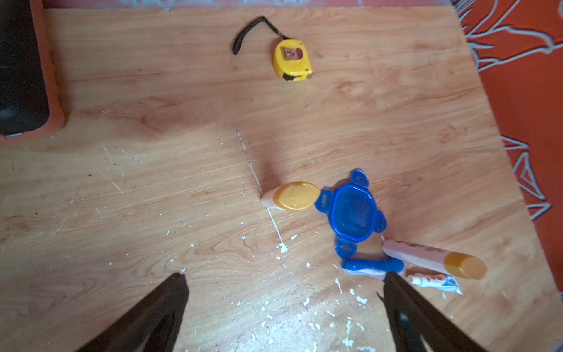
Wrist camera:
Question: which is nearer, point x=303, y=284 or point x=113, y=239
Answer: point x=113, y=239

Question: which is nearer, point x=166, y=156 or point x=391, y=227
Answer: point x=166, y=156

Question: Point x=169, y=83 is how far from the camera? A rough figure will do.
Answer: 27 cm

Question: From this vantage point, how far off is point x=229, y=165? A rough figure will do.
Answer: 28 cm

